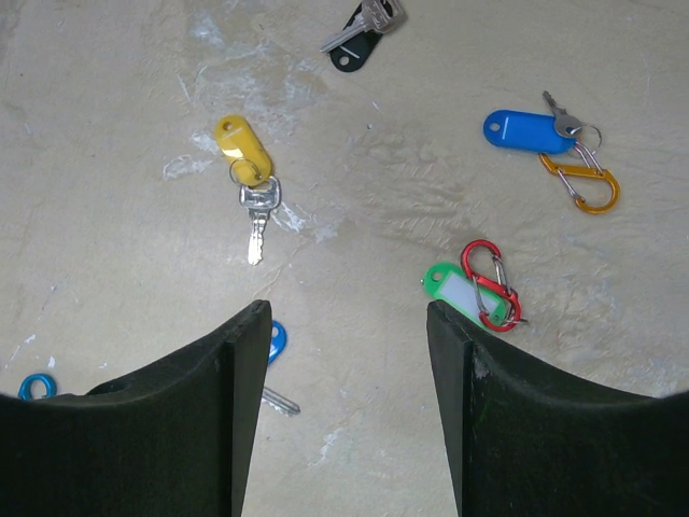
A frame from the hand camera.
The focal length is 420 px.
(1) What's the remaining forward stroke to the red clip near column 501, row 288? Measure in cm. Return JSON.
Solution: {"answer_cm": 5.1}
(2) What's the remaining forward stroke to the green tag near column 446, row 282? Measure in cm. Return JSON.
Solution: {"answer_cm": 5.8}
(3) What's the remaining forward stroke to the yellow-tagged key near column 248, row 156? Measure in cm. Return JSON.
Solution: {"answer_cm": 12.7}
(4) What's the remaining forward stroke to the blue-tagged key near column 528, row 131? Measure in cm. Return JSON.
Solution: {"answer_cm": 11.9}
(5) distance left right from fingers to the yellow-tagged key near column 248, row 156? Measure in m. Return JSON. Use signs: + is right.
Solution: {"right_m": -0.061}
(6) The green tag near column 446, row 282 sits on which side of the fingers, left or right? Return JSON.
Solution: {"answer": "right"}
